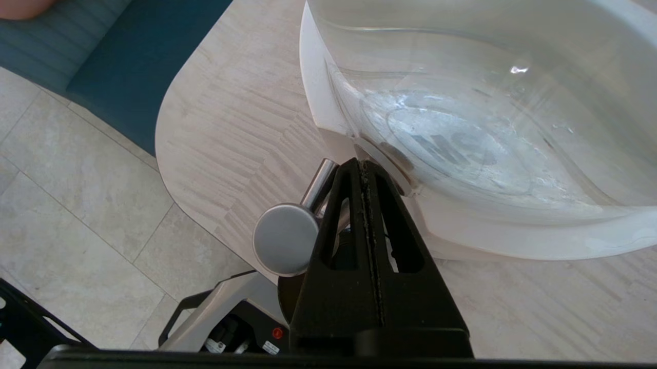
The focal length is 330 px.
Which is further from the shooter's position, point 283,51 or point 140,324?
point 140,324

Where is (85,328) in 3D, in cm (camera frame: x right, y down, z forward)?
(-95.4, 56.7, 127.1)

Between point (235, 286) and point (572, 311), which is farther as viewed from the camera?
point (235, 286)

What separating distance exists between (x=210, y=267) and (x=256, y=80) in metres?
0.958

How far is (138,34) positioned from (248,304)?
79.9 centimetres

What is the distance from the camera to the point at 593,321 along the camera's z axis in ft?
1.031

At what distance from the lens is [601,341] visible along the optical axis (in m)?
0.310

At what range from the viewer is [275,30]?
46.1 centimetres

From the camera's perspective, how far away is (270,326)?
0.870 metres

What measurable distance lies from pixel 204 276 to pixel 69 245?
657mm

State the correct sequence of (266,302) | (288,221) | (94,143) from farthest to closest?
1. (94,143)
2. (266,302)
3. (288,221)

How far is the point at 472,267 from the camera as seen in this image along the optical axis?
34.4cm

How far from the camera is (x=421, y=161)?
146mm

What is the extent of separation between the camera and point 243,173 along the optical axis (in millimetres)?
426

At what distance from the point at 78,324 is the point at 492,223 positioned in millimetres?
1646

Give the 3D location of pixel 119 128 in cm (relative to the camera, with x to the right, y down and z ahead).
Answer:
(-53.3, -14.1, 83.2)

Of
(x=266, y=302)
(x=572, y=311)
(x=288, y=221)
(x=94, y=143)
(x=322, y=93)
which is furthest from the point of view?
(x=94, y=143)

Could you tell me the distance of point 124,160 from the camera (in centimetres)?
140.7

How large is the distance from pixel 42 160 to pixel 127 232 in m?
0.621

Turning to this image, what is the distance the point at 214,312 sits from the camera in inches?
36.29

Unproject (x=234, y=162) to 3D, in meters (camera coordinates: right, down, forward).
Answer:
(-0.124, -0.029, 0.432)

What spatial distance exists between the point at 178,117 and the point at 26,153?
162.7 centimetres

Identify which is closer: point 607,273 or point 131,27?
point 607,273
